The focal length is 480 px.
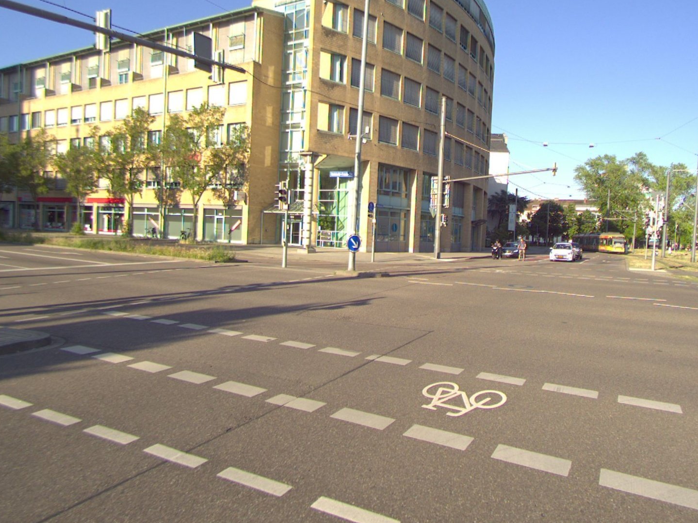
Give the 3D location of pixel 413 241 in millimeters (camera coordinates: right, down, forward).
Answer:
(5458, -1657, 40488)

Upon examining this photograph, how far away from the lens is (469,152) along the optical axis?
157 ft

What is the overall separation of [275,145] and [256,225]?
24.3 ft

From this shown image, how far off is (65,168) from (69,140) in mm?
2687

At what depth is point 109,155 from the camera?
42.3 m

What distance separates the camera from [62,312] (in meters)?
8.68

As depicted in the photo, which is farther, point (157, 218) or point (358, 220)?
point (157, 218)

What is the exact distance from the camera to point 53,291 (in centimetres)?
1133

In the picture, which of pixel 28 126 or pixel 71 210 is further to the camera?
pixel 28 126

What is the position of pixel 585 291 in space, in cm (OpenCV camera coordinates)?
(680, 83, 1368)

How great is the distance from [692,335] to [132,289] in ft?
37.9

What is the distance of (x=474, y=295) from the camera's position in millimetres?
12119

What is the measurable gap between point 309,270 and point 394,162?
22.5 m

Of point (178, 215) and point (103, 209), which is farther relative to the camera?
point (103, 209)

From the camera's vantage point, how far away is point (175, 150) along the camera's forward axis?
3903cm

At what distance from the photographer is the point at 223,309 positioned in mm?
9175

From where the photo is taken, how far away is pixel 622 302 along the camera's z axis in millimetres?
11473

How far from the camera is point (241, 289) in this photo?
39.9 ft

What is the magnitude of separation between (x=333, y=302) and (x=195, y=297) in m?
3.04

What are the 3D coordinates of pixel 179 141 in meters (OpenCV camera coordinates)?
(-13.24, -9.05, 37.79)

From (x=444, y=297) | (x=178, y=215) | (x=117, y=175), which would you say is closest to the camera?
(x=444, y=297)

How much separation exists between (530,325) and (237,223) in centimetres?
4330

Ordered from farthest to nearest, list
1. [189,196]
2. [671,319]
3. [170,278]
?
[189,196] > [170,278] > [671,319]
